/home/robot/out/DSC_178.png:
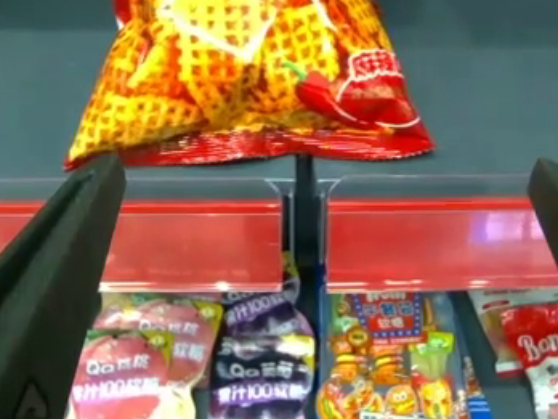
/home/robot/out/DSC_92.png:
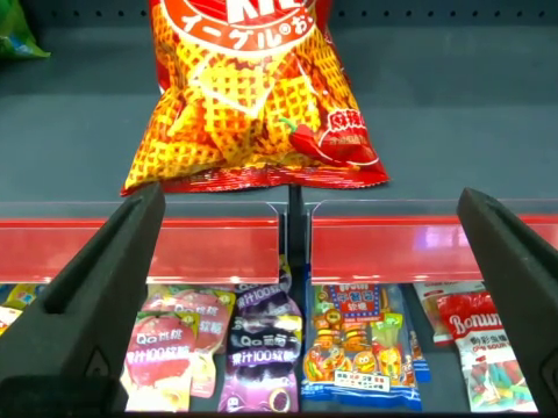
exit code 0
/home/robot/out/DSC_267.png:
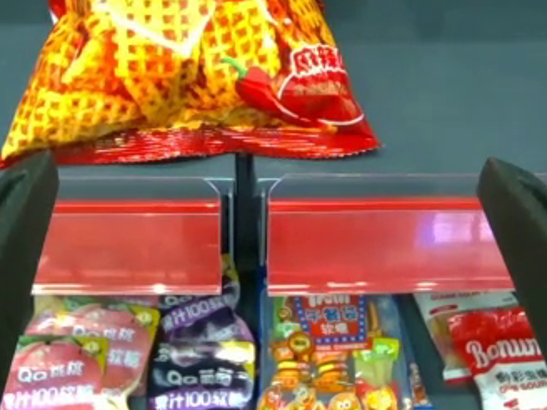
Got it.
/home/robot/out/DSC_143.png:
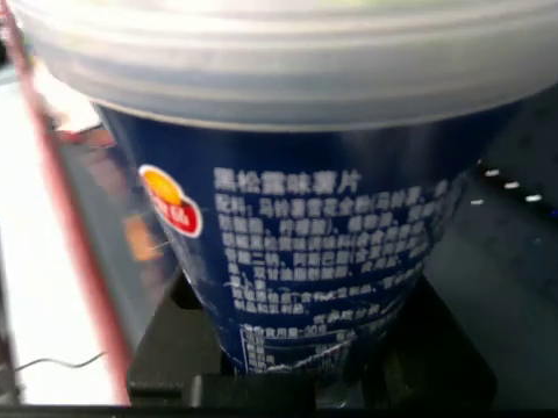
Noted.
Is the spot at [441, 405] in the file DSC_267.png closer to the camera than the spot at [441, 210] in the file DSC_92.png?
no
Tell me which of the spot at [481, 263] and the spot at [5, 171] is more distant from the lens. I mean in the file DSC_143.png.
spot at [5, 171]
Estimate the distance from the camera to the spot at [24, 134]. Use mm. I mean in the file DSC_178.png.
259
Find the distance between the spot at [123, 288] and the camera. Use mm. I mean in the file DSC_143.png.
326
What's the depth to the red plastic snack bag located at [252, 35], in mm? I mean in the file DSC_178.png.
193
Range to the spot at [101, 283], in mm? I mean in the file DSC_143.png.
330
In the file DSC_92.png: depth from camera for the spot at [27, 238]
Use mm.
227
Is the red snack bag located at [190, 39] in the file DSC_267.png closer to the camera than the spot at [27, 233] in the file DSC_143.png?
yes
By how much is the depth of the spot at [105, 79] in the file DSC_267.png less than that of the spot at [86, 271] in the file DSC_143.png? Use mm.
145
